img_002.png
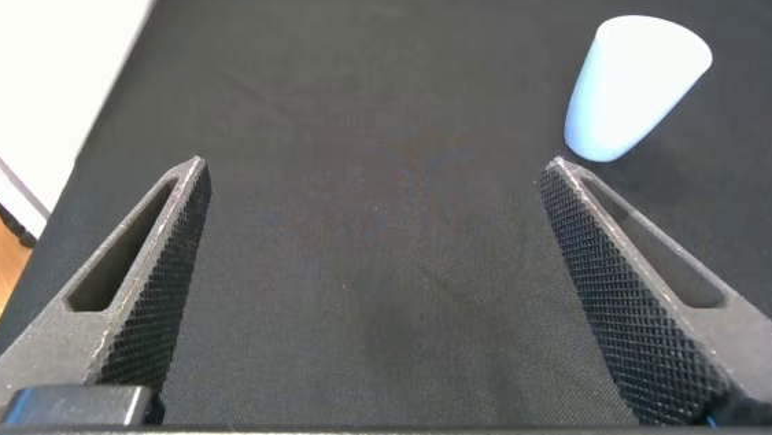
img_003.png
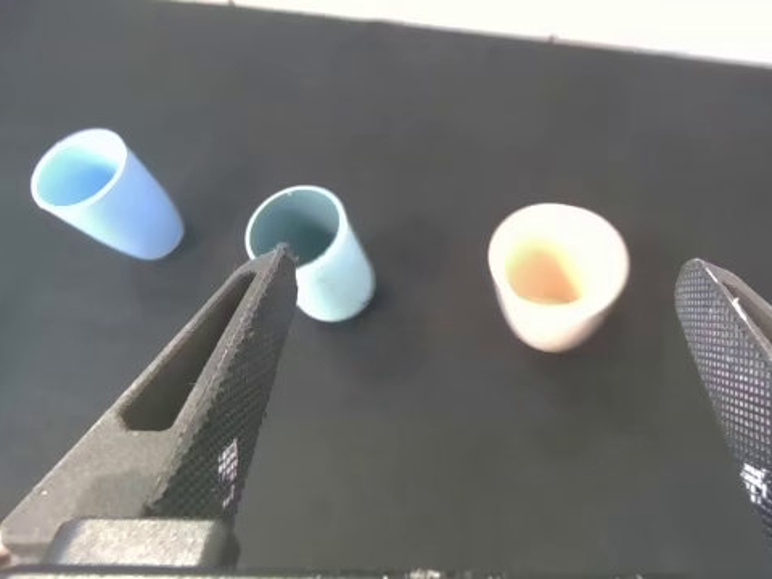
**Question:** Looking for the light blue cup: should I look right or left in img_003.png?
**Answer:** left

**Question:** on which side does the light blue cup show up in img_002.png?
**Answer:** right

